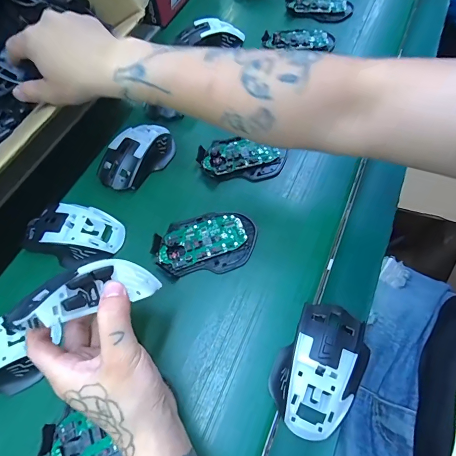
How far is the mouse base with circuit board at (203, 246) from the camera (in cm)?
39.4
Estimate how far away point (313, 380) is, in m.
0.292
